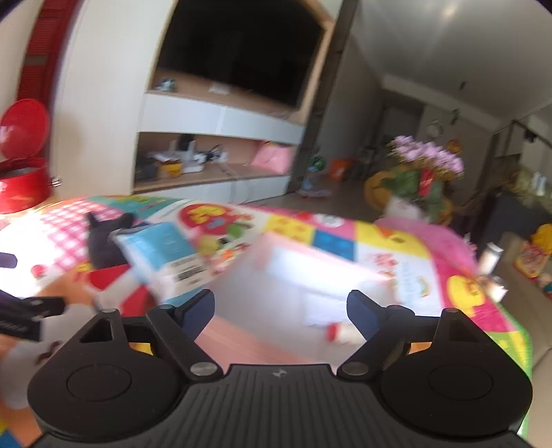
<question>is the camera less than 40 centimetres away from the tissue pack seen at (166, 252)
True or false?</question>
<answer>true</answer>
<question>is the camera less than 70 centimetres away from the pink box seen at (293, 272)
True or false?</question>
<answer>true</answer>
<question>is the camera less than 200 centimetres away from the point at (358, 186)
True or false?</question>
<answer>false</answer>
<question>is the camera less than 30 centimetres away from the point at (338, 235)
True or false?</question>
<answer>false</answer>
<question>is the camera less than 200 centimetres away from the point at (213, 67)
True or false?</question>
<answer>true</answer>
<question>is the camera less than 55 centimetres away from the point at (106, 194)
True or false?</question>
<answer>false</answer>
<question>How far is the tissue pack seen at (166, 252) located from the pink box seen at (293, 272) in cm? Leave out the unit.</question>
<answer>18.2</answer>
